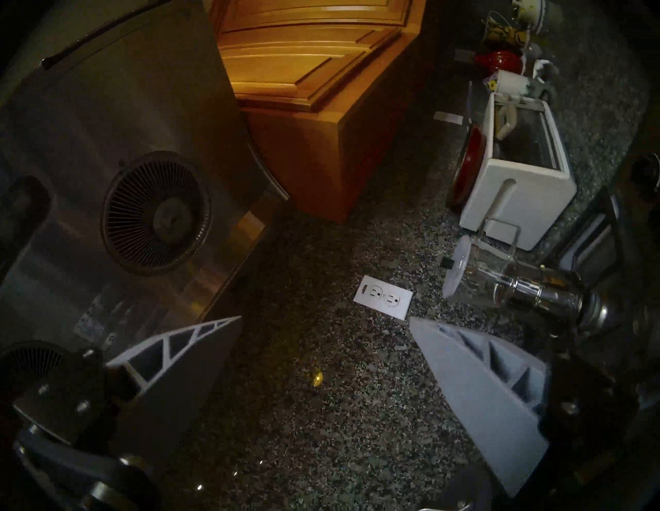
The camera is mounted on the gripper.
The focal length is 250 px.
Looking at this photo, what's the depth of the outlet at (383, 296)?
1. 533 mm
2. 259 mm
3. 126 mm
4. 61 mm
1
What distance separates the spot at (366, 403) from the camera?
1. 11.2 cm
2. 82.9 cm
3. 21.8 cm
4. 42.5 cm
4
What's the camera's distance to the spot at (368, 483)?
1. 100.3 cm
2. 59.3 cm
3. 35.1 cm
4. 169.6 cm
3
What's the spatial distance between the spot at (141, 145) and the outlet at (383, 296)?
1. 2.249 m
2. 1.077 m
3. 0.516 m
3
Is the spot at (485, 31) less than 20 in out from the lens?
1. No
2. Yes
1
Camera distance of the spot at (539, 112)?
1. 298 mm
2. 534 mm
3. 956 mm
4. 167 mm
2
